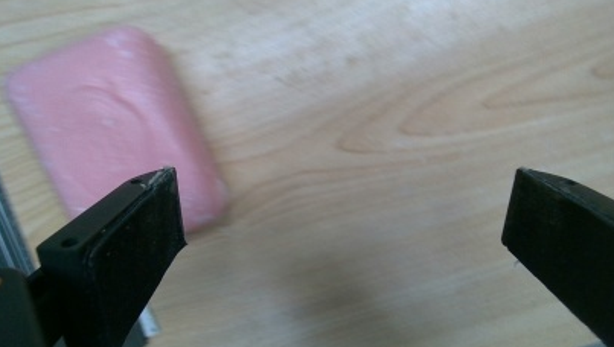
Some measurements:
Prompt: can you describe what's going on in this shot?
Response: two black gripper fingers reach in from the left and right over a light wood-grain surface. a pink rounded rectangular block that looks like a bar of soap lies at the upper left, partly behind the left finger. there's also a thin grey strip at the lower left edge, and the rest of the surface is mostly bare.

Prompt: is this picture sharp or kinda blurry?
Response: kinda blurry and soft

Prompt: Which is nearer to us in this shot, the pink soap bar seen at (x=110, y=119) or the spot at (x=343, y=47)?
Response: The pink soap bar seen at (x=110, y=119)

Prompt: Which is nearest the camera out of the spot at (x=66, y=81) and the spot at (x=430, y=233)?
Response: The spot at (x=66, y=81)

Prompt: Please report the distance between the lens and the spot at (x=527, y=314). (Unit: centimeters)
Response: 15.7 centimetres

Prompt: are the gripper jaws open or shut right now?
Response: open, with a wide gap

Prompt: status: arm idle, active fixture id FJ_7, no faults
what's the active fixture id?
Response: FJ_7

